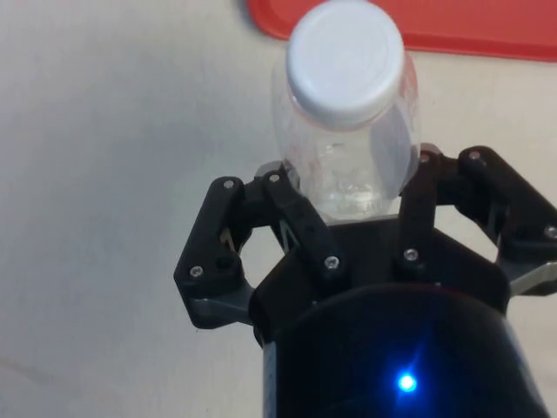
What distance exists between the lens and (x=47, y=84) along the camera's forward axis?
41.0cm

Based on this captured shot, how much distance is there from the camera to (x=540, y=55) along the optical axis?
42.3 centimetres

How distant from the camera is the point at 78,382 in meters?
0.57

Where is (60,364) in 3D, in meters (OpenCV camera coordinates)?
(-0.230, 0.153, 0.559)

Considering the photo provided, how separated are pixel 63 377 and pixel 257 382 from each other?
0.681 feet

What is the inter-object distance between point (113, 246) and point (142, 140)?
4.32 inches

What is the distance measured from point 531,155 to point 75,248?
42.0 centimetres

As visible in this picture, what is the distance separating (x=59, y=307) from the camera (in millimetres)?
520

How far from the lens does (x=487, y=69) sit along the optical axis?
16.98 inches

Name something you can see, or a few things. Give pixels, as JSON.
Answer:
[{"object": "white cap", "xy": [345, 53]}]

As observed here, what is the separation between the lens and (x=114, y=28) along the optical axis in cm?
39.3

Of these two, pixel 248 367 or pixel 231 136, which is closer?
pixel 231 136

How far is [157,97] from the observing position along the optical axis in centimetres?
42.2

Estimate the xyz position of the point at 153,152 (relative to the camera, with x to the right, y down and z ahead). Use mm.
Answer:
(-106, -55, 445)

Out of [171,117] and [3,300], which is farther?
[3,300]

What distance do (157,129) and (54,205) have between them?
118 millimetres

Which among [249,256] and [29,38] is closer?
[29,38]

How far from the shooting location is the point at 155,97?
1.384ft
